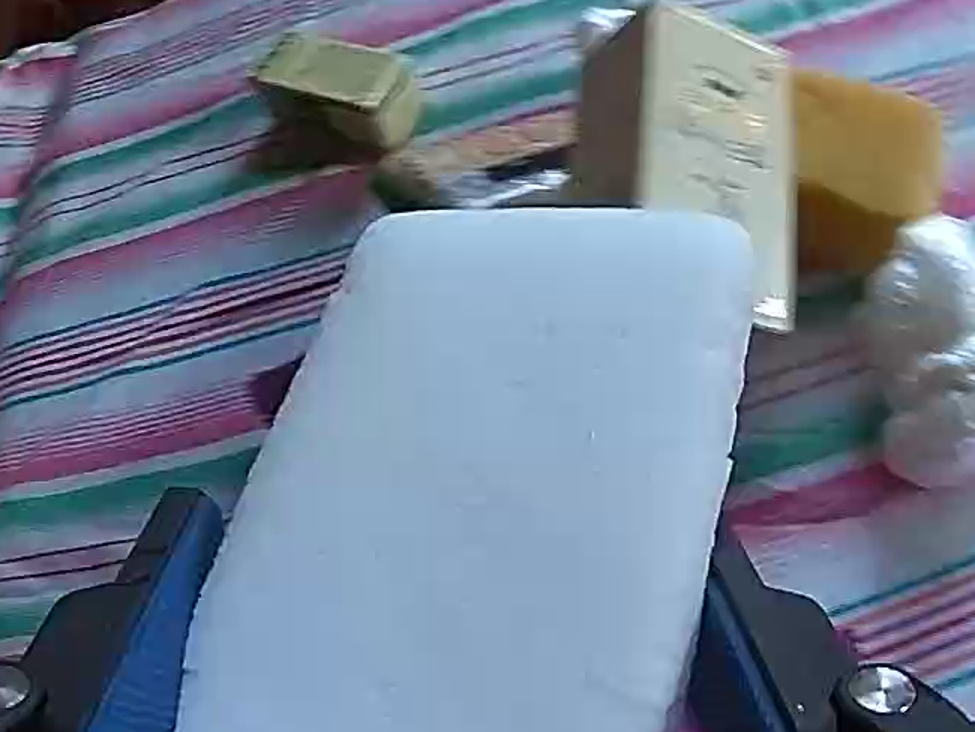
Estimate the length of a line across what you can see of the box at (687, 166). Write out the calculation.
True span ≈ 6.6 cm
Opposite edges: (573, 166), (792, 166)
Span in the image = 792 - 573 = 219 px
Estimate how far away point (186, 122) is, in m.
0.427
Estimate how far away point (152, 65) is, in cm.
46.8
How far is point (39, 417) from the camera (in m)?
0.347
